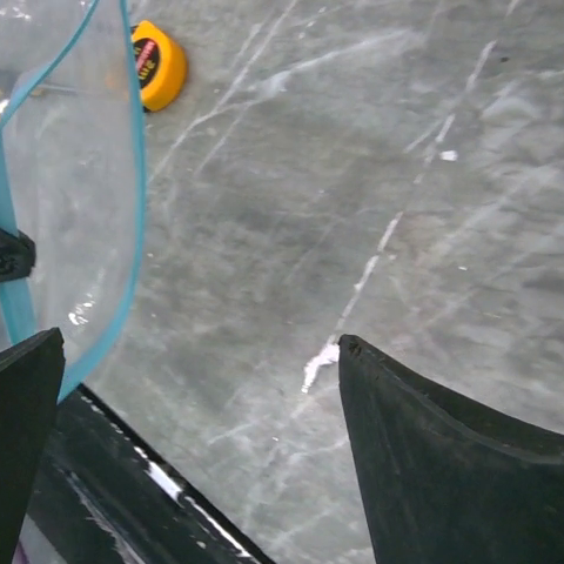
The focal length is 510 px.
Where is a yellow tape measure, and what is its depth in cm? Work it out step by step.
Pixel: (161, 61)
Edge pixels: (137, 67), (186, 60)
Size in the image = sqrt((186 - 137)**2 + (67 - 60)**2) = 49 px
True size ~ 3.6 cm
Depth = focal length * true size / size in the image = 510 * 3.6 / 49 = 37.5 cm
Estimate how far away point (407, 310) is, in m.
0.276
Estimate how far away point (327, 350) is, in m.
0.299
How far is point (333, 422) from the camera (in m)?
0.293
